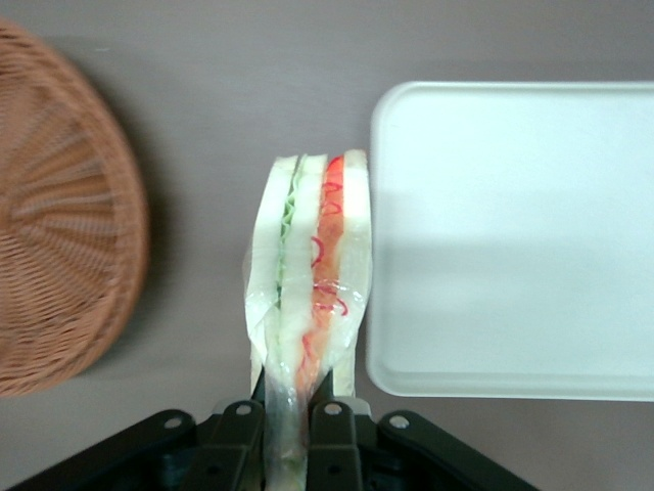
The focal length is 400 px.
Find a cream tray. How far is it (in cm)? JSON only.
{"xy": [511, 235], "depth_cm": 33.3}
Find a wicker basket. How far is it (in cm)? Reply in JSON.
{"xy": [62, 225], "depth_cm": 32.9}
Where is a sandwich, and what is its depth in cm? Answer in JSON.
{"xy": [310, 276], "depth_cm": 15.0}
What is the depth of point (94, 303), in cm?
34.0
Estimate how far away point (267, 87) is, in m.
0.318
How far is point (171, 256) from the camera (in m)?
0.346
